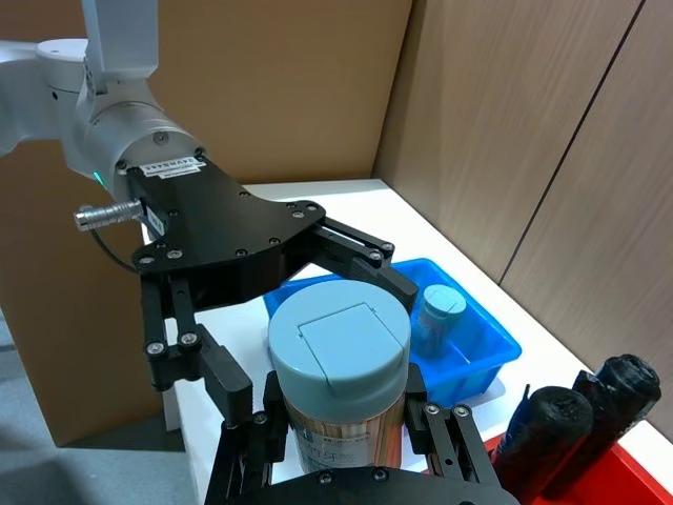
Operator: Guess how far pixel (376, 168) is from the lens. (Unit: millimetres)
Robot: 906 millimetres
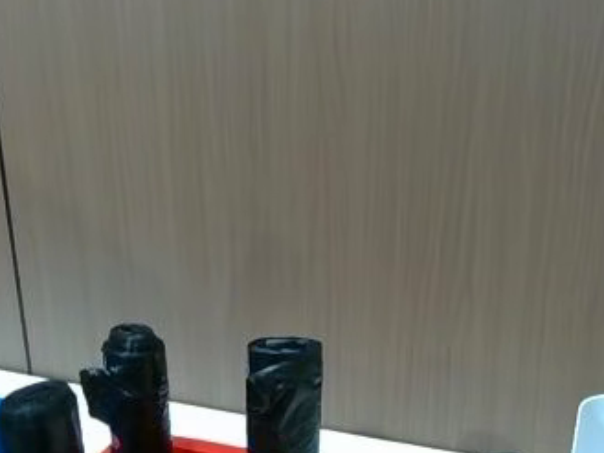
Operator: Guess how far pixel (546, 301) is from the lens. (Unit: millimetres)
Robot: 553 millimetres
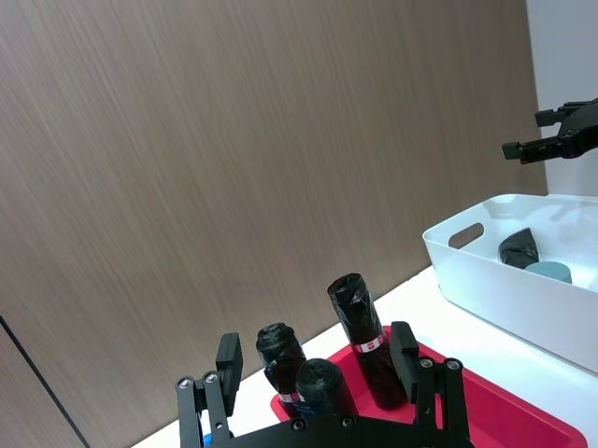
Operator: Guess how far pixel (145, 225) is from the lens. (Unit: millimetres)
Robot: 483 millimetres
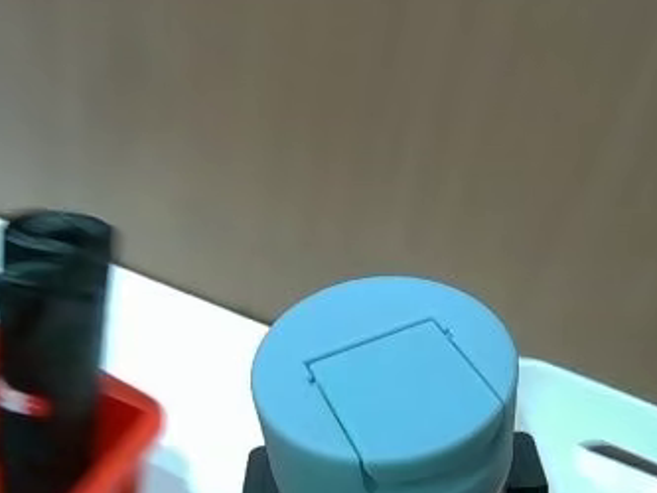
Operator: Guess how far pixel (60, 440) is from the lens. (Unit: millimetres)
Robot: 347 millimetres
